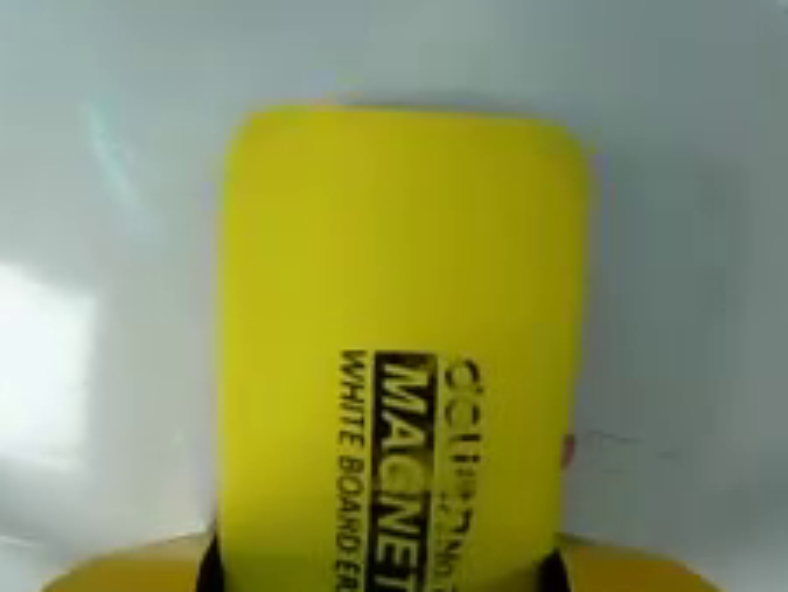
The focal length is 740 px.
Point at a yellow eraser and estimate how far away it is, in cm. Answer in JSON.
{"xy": [401, 331], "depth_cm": 9.4}
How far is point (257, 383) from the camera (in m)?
0.092
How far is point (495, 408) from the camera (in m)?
0.095
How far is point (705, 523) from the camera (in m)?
0.125
